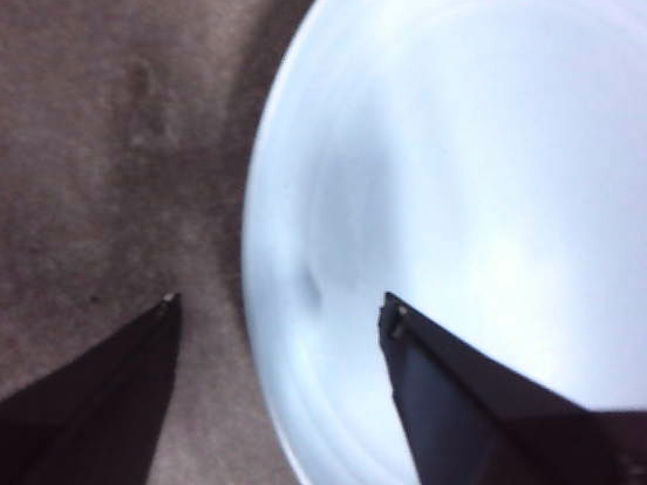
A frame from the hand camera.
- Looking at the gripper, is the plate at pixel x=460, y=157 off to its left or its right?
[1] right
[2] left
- 1
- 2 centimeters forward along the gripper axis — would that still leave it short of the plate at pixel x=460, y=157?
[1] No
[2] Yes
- 2
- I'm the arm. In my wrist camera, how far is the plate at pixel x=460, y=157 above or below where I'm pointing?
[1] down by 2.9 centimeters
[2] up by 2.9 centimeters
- 2
